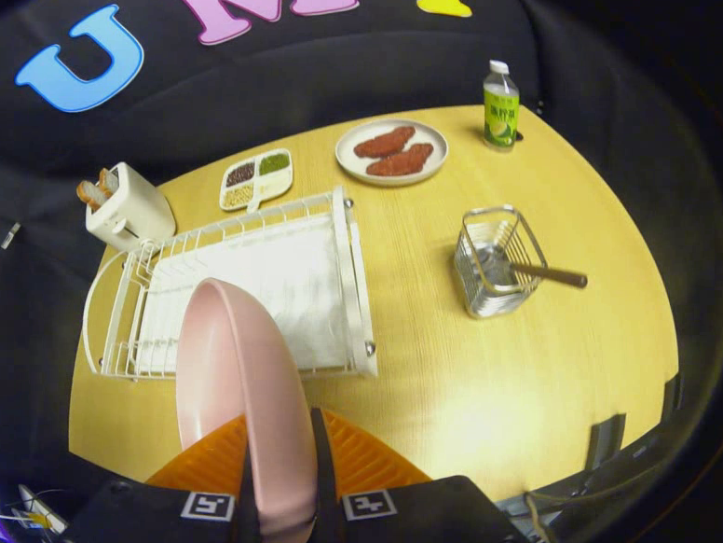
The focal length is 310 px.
Which is further off, the spot at pixel (539, 349) or the spot at pixel (276, 367)?
the spot at pixel (539, 349)

Can you tell how far the spot at pixel (226, 130) is from the camera?
roughly 62.8 centimeters

Check if the spot at pixel (514, 192) is closer to camera than the spot at pixel (426, 140).
yes

If you stretched a string from the spot at pixel (426, 140) straight to the spot at pixel (226, 130), how long would it be?
roughly 47.1 centimeters

